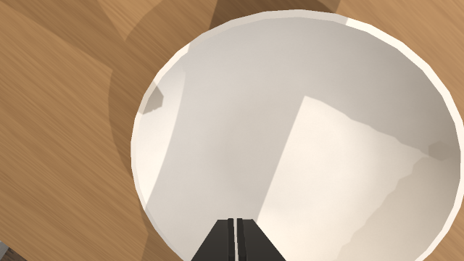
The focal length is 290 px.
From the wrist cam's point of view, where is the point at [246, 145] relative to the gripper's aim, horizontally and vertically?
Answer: 0.9 centimeters right; 1.2 centimeters up
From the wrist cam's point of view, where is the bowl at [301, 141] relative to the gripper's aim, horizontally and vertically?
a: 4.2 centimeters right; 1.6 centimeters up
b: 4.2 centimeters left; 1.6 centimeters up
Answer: a
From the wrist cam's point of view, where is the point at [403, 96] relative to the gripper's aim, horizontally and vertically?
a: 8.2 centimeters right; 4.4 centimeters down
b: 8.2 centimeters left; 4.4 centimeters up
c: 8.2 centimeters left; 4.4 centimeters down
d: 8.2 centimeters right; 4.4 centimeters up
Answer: d
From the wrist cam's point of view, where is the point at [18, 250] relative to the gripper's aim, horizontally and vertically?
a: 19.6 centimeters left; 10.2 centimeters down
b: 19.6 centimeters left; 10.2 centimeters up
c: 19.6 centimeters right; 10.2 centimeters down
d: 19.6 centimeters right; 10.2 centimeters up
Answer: a
